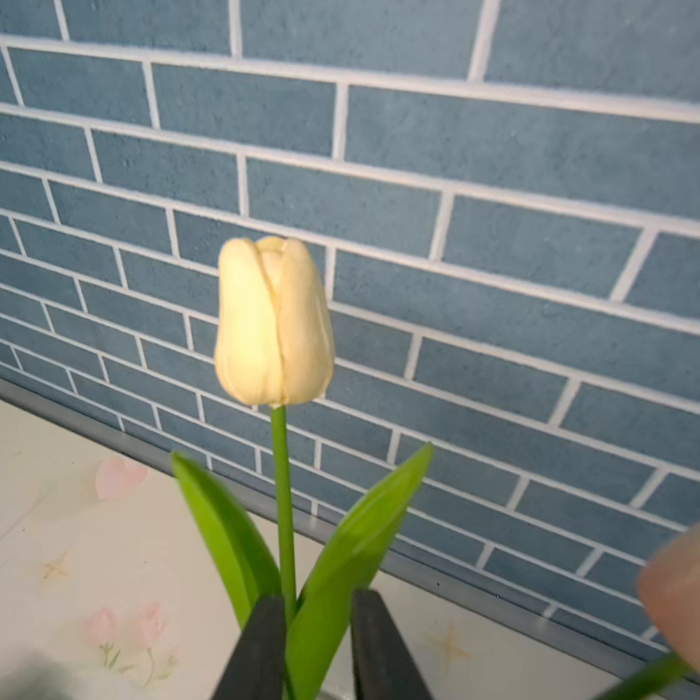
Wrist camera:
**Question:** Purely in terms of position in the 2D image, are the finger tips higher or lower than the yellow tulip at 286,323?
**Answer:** In the 2D image, the finger tips appear lower than the yellow tulip at 286,323.

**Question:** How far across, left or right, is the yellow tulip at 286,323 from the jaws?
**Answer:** That's 0.6 centimetres to the left.

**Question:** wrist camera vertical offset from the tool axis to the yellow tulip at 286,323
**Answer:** Shift 4.7 centimetres up to line up.

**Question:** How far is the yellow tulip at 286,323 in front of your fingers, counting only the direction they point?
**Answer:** Roughly 4.2 centimetres ahead of the tips.

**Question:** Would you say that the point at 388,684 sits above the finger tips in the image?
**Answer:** No.

